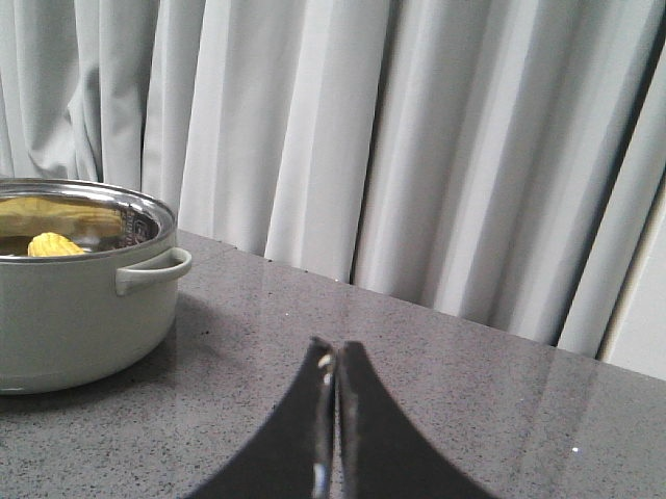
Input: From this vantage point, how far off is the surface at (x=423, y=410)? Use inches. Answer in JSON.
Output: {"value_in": 20}
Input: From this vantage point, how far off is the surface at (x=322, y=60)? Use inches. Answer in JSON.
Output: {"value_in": 28}
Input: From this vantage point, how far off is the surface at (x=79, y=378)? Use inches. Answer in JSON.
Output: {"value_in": 17}
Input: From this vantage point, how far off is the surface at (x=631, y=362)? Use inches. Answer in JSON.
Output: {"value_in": 26}
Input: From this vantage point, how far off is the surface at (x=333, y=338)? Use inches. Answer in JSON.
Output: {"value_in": 24}
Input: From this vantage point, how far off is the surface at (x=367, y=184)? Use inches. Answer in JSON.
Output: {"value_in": 30}
